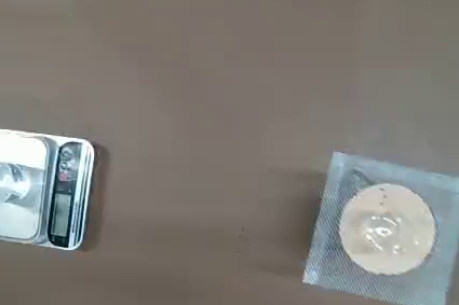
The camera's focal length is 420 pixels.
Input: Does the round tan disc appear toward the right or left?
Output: Right.
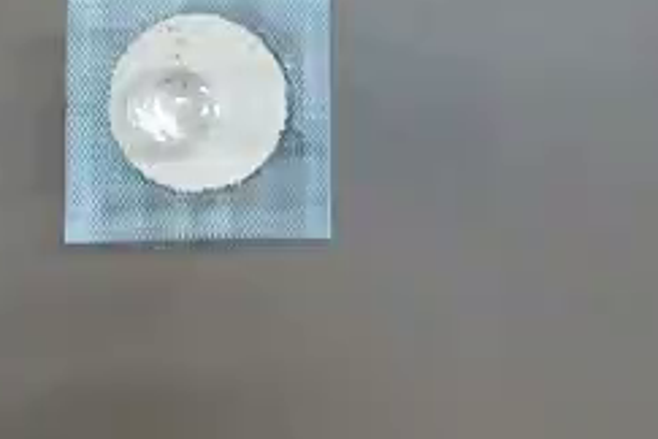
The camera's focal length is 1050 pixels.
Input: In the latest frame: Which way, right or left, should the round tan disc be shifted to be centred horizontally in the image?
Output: Right.
